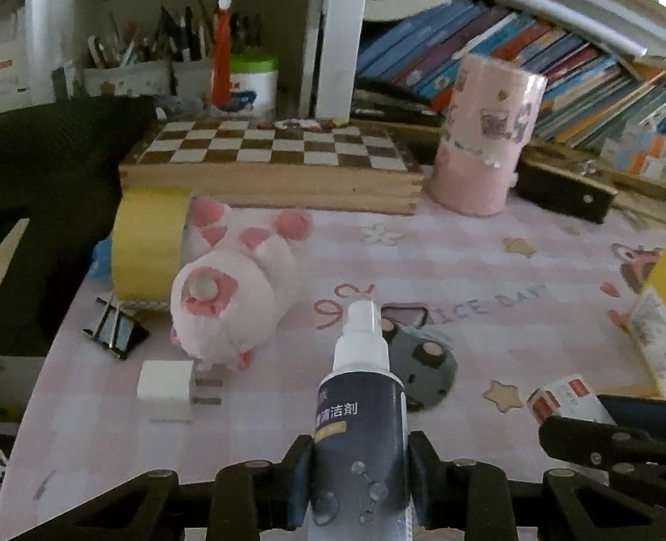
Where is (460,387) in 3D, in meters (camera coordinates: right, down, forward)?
(0.078, 0.071, 0.260)

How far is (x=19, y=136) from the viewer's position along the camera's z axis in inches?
16.41

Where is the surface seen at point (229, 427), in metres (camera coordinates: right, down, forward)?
(-0.056, 0.081, 0.223)

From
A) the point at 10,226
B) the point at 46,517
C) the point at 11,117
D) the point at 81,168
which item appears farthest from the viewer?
the point at 11,117

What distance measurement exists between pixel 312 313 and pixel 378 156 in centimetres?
19.7

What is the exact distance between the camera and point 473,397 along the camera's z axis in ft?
0.833

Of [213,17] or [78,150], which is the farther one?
[213,17]

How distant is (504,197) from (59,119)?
51.8 cm

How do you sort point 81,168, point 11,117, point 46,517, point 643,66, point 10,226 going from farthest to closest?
point 643,66 > point 11,117 > point 81,168 > point 10,226 > point 46,517

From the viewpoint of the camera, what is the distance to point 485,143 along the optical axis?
40.4 cm

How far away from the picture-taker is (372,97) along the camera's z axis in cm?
54.6

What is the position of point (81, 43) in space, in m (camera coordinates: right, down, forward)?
(-0.411, -0.384, 0.577)

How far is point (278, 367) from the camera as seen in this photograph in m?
0.260

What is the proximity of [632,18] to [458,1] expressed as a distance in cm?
32.5

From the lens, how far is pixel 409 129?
0.543 metres

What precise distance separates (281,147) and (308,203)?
65 millimetres

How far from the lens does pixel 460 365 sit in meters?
0.275

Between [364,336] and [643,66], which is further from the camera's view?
[643,66]

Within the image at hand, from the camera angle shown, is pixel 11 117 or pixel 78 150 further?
pixel 11 117

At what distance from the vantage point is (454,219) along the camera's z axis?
1.438 ft

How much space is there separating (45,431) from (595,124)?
2.559 ft

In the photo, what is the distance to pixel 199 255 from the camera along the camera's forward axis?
0.241 meters

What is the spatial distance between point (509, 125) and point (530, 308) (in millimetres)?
182
